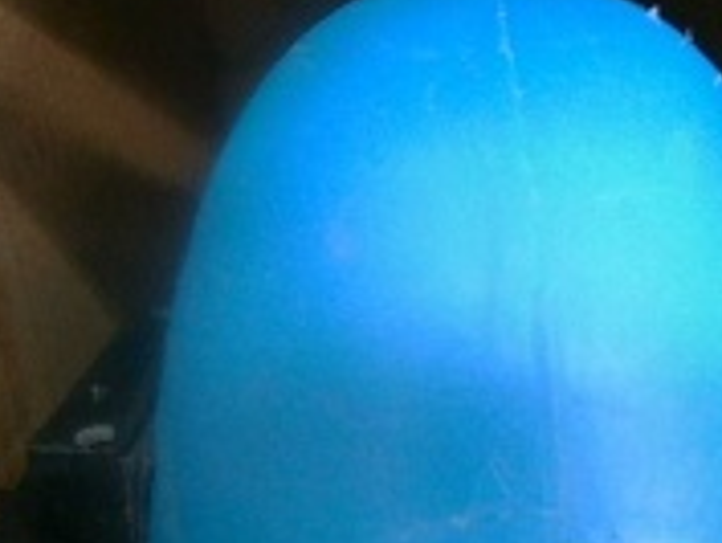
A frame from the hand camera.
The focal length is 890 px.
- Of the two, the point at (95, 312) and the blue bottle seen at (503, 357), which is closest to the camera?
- That's the blue bottle seen at (503, 357).
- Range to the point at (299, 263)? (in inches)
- About 2.7 in.
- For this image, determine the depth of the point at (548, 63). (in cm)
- I'd say 7.2 cm.
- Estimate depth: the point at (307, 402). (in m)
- Depth: 0.065 m.
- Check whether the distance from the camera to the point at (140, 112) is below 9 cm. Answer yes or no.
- No
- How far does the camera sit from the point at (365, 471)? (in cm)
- About 6.3 cm from the camera.
